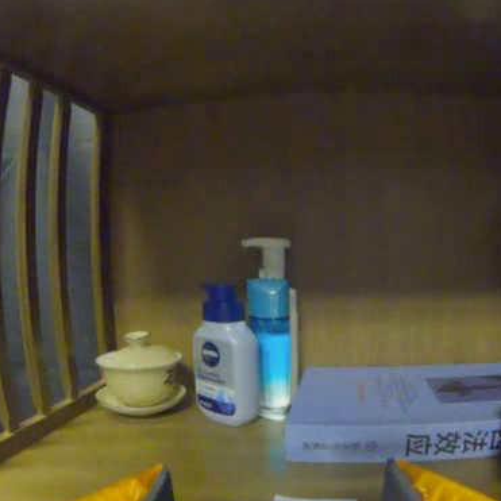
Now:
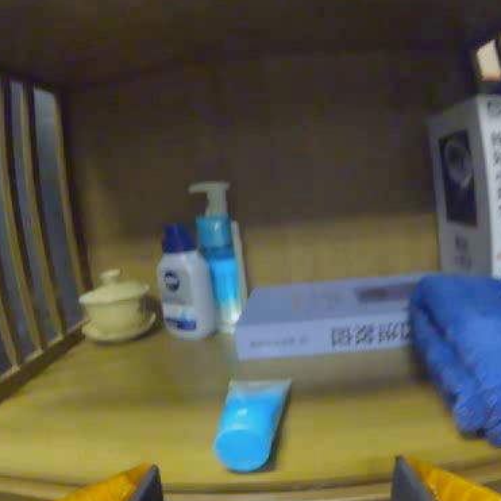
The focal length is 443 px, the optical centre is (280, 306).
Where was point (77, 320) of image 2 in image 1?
[91, 383]
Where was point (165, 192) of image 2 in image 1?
[214, 245]
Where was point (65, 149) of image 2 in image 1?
[102, 180]
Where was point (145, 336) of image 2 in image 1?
[170, 413]
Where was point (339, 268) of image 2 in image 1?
[409, 350]
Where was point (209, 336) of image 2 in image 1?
[250, 423]
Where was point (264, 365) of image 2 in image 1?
[318, 473]
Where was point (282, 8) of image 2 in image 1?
[375, 32]
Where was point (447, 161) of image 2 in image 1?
out of view
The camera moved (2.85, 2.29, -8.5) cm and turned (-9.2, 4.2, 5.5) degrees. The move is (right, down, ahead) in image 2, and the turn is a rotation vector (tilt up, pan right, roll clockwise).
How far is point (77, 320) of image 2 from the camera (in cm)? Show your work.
Match in image 1: (91, 383)
Lens distortion: too large to triangulate
Depth ≈ 50.5 cm
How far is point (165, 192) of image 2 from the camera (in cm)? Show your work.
Match in image 1: (214, 245)
Lens distortion: too large to triangulate
Depth ≈ 51.5 cm
